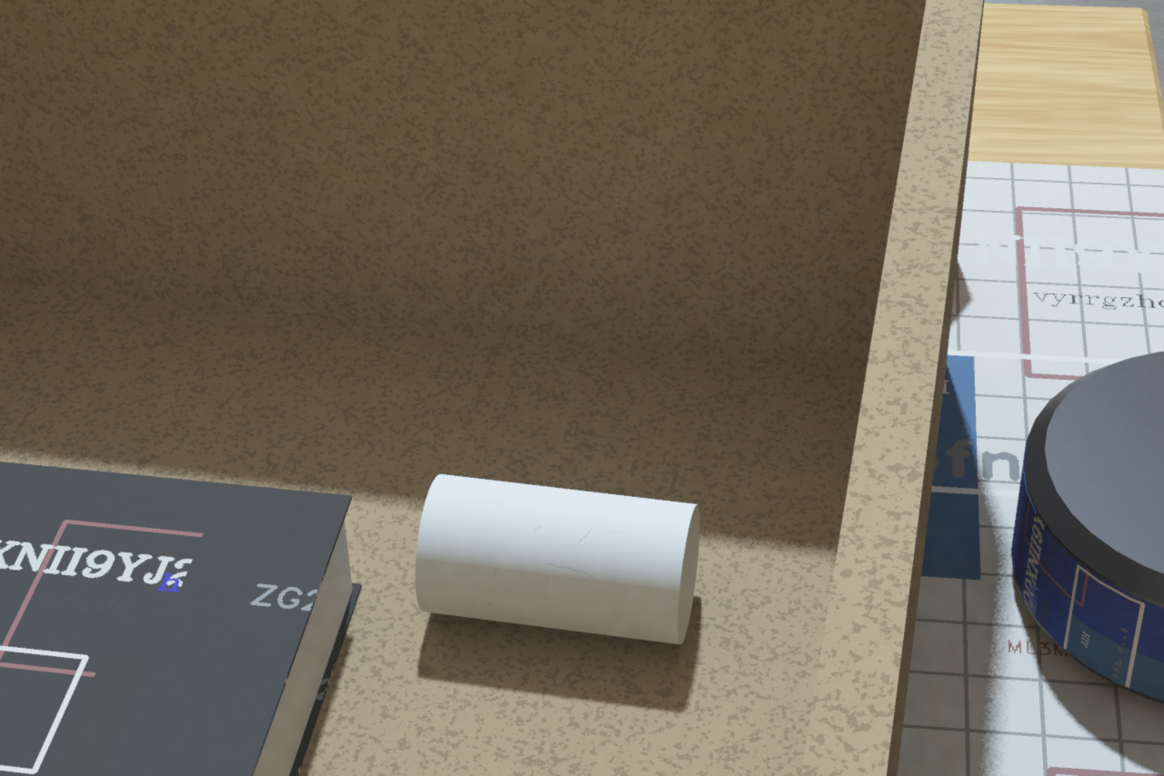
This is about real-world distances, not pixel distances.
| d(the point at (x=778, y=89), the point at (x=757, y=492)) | 9.1 cm |
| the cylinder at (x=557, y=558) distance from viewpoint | 47.2 cm |
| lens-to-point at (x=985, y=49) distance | 67.6 cm |
